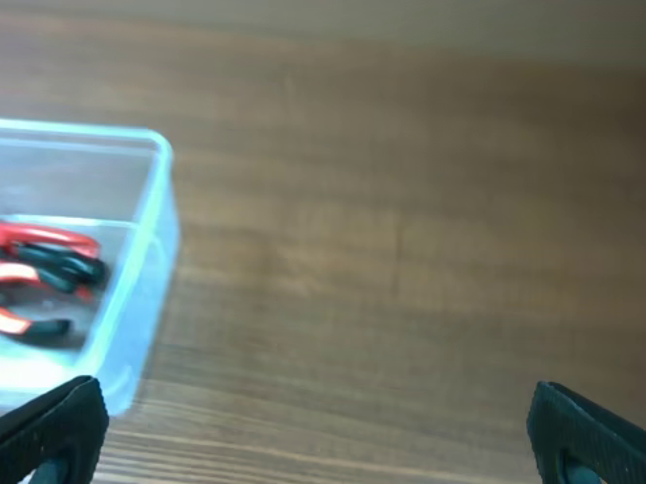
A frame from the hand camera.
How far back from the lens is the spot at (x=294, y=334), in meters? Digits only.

0.332

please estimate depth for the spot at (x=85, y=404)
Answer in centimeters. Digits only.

8.7

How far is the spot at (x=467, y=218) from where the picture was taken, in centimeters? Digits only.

41.4

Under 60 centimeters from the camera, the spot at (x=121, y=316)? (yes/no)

yes

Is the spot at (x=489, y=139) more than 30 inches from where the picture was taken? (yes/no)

no

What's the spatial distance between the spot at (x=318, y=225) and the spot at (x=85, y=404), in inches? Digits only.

12.4

